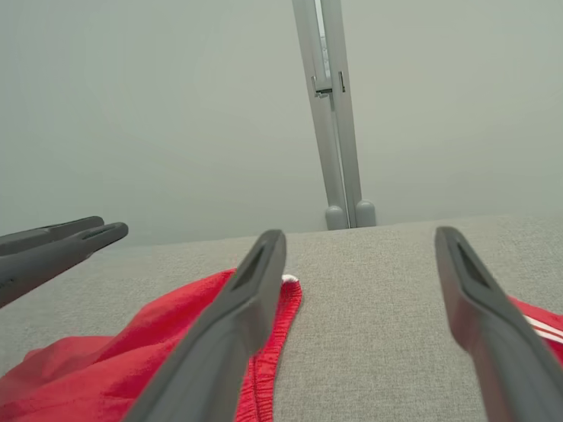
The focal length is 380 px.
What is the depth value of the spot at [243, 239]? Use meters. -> about 0.521 meters
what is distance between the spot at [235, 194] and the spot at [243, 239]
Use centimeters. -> about 30.3 centimeters
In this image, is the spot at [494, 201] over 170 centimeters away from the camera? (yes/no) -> no
